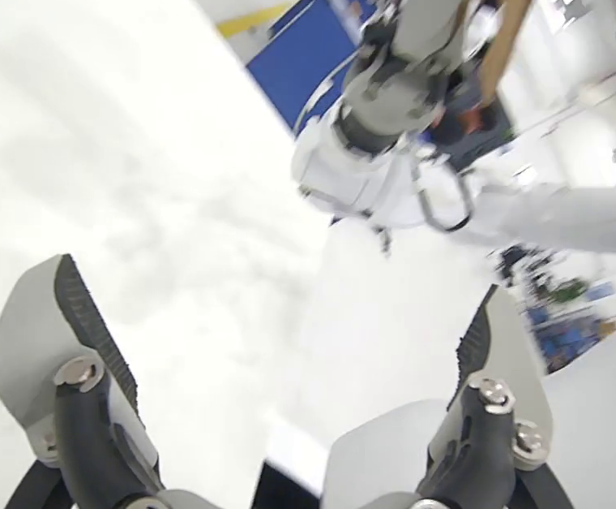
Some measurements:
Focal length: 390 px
how far away is the surface at (49,507) from the camera in this shot
Looks like 7.5 cm.
dist the surface at (224,222) to the surface at (49,507)?
Roughly 41.8 cm in a straight line.
quick q: the surface at (249,4) farther from cam than the surface at (269,403)?
Yes
does the surface at (224,222) sit closer to the lens than the surface at (540,82) does
Yes
